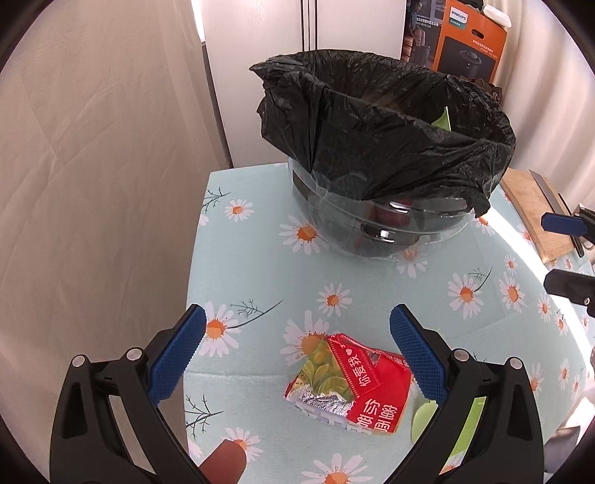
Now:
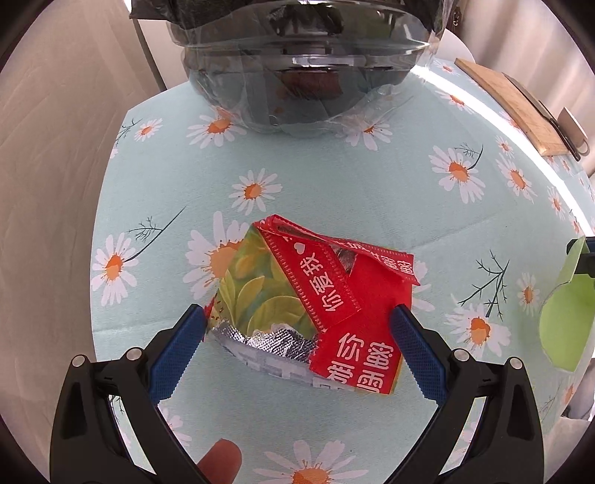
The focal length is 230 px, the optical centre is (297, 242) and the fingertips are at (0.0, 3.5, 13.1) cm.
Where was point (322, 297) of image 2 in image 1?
[358, 378]
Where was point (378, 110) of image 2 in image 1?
[422, 245]
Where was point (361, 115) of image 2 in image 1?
[410, 249]
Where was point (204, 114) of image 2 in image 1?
[293, 215]
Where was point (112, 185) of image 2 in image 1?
[208, 256]
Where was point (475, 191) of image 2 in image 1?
[474, 309]
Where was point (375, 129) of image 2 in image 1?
[417, 259]
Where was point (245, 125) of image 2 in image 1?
[330, 243]
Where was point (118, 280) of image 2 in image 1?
[220, 340]
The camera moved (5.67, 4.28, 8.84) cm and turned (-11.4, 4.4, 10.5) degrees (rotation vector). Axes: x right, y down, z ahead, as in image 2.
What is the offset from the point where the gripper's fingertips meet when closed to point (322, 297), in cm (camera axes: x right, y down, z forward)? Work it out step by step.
In image 1: (358, 378)
Lens distortion: too large to triangulate
Depth ≈ 10.9 cm
Right of the camera = (x - centre x) × depth / focal length = (322 - 297) × 10.9 / 230 = 1.2 cm
Down from the camera = (y - centre y) × depth / focal length = (297 - 242) × 10.9 / 230 = 2.6 cm
Offset = (right, down, depth) - fingertips = (1.2, 2.6, 10.9) - (0.0, 3.5, 13.1) = (1.2, -0.9, -2.2) cm
Between the fingers? maybe
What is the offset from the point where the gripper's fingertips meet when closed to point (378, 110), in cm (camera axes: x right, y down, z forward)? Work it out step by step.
In image 1: (422, 245)
Lens distortion: too large to triangulate
Depth ≈ 18.7 cm
Right of the camera ≈ 7.8 cm
Down from the camera ≈ -12.9 cm
Offset = (right, down, depth) - fingertips = (7.8, -12.9, 18.7) - (0.0, 3.5, 13.1) = (7.8, -16.4, 5.6) cm
Between the fingers? no
